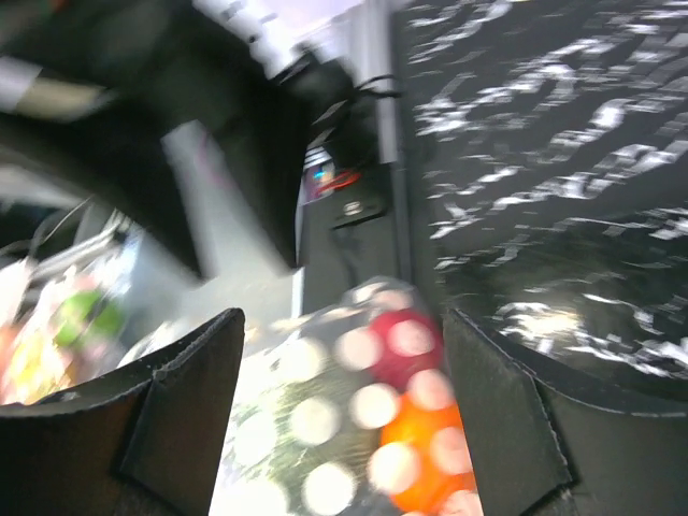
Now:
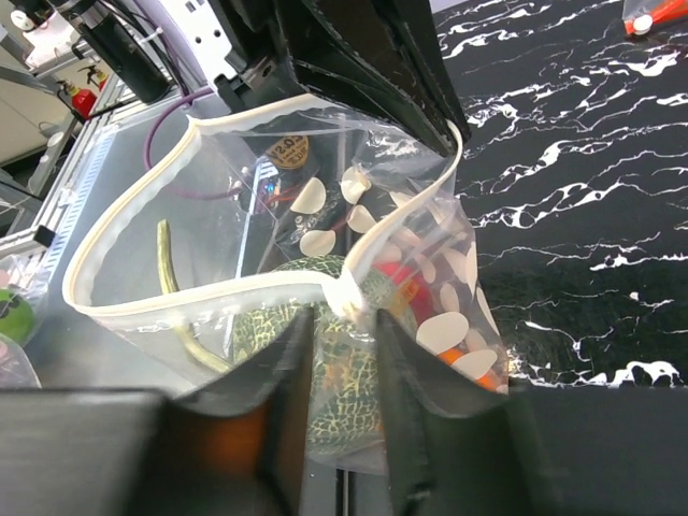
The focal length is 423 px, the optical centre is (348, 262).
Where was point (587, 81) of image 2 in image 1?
[643, 28]
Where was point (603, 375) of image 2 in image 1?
[669, 344]
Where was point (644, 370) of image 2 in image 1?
out of view
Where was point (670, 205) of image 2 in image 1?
out of view
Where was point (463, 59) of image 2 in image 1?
[505, 19]
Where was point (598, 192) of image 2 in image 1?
[659, 154]
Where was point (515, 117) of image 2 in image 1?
[564, 79]
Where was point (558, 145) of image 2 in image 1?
[611, 105]
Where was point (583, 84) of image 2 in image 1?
[638, 32]
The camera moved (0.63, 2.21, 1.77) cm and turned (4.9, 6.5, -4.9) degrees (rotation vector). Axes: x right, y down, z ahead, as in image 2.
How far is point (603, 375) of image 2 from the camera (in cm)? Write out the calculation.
Match in image 1: (669, 344)
Lens distortion: small
Without the rotation = (669, 344) rotated by (-4.9, -6.5, 4.9) degrees = (596, 399)
Shift in y = 399 − 375 = 24 px
Pixels from centre = 399 − 262 = 137 px
Depth = (focal length × move down − pixels from centre × move ahead) ÷ shift = (423 × 2.21 − 137 × 1.77) ÷ 24 = (934.83 − 242.49) ÷ 24 = 692.34 ÷ 24 = 28.8 cm
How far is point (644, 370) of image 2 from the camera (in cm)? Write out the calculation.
Match in image 1: out of view, so can't triangulate
Depth by eye ≈ 28.4 cm
